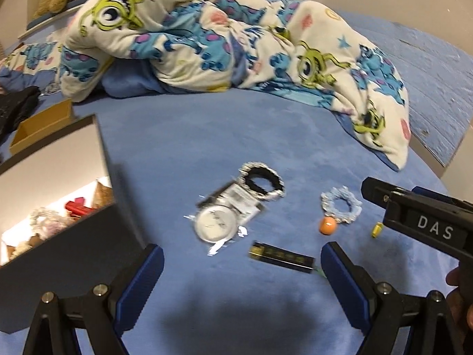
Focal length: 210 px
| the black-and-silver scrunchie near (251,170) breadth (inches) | 2.9 |
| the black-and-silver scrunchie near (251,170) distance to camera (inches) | 12.8 |
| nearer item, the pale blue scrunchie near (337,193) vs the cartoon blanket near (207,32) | pale blue scrunchie |
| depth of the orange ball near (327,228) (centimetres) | 26.1 |
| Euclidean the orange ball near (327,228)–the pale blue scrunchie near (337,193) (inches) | 2.8 |
